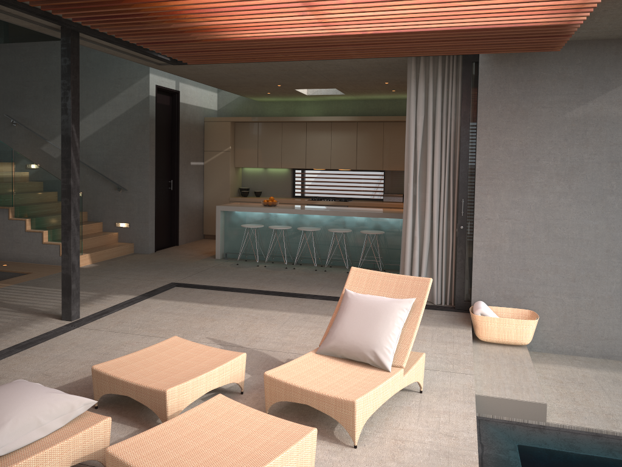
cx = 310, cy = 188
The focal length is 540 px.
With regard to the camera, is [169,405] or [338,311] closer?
[169,405]

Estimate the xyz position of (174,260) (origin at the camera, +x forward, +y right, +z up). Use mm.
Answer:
(8858, -2260, -1190)

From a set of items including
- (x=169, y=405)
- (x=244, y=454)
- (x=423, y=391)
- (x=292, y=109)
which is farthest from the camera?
(x=292, y=109)

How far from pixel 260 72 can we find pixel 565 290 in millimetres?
4883

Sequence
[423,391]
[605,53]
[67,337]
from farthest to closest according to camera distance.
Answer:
[605,53], [67,337], [423,391]

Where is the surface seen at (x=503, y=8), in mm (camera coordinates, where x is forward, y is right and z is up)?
(3783, 1359, 1268)

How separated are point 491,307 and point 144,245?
6092 millimetres

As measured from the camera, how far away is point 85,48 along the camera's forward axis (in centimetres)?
963

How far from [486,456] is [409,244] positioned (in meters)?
3.00

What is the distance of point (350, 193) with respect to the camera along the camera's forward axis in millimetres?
11274

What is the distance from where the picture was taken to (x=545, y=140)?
5.62 m

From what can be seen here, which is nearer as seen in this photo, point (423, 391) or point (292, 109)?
point (423, 391)

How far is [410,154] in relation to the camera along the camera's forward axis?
638 centimetres

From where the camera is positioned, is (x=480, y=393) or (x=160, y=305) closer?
(x=480, y=393)

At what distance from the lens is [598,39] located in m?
5.45

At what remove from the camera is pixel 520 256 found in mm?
5729

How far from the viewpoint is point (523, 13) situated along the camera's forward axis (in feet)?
12.9

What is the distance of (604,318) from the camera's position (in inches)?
218

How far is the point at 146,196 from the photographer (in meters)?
9.40

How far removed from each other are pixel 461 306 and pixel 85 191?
696 cm

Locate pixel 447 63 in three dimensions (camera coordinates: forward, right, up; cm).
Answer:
(624, 159, 145)

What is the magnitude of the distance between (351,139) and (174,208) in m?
3.72

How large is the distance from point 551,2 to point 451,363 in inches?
115
